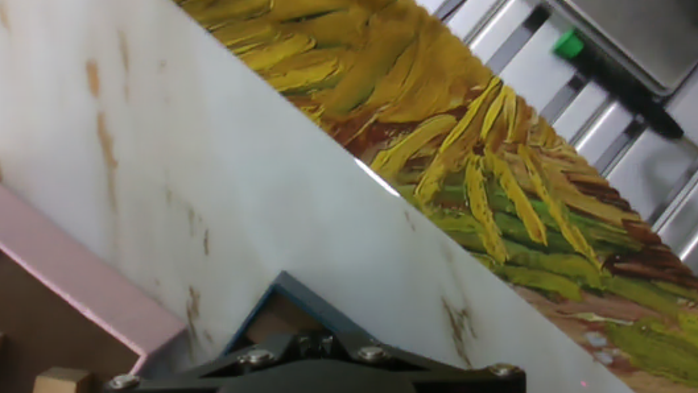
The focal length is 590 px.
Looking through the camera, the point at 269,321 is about 283 mm away.
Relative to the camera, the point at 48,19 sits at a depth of 291 mm.
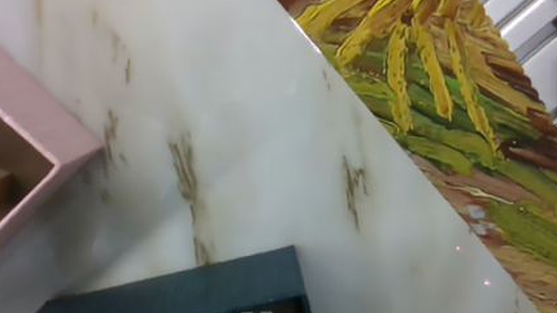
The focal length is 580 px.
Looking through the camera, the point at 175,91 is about 320 mm away.
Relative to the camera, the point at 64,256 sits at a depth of 331 mm.
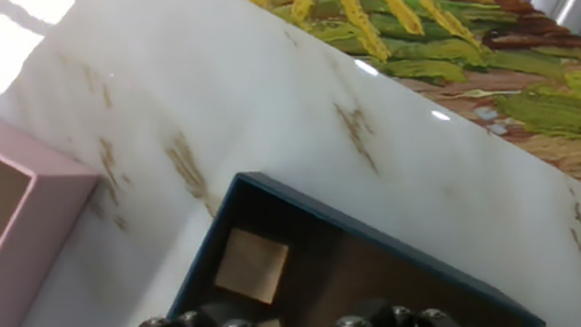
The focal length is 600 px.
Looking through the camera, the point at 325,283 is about 340 mm away.
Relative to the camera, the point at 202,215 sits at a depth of 355 mm.
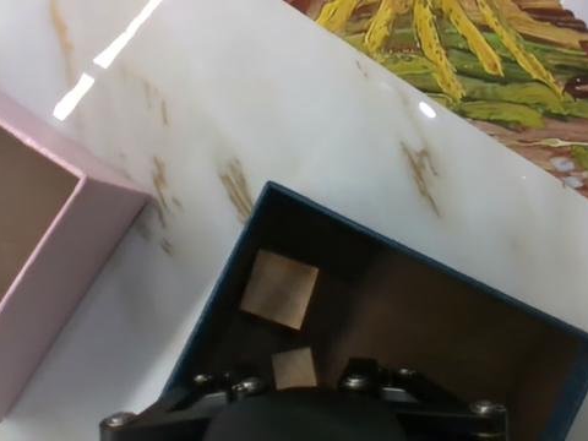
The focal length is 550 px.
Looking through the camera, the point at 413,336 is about 281 mm away.
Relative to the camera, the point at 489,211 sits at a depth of 283 mm.
